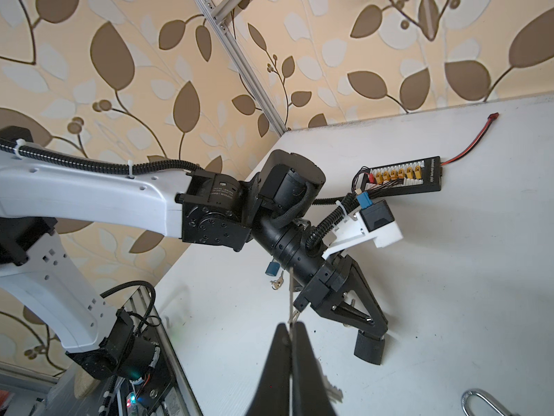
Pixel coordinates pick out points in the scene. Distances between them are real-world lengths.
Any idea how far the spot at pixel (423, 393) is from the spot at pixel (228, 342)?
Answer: 31.4 cm.
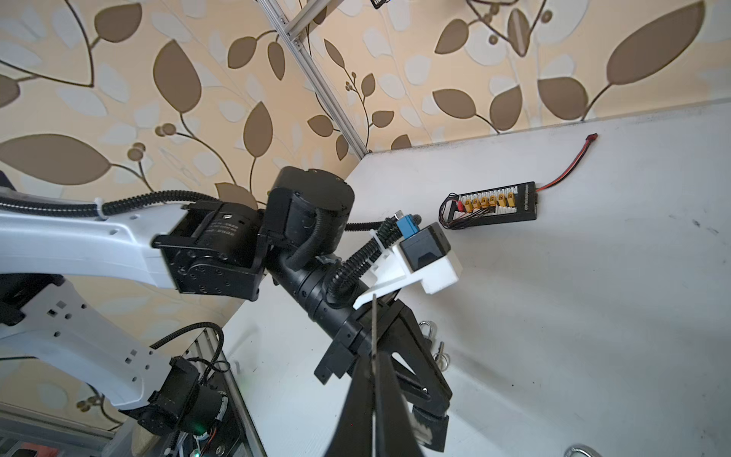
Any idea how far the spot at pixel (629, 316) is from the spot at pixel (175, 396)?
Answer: 61.5 cm.
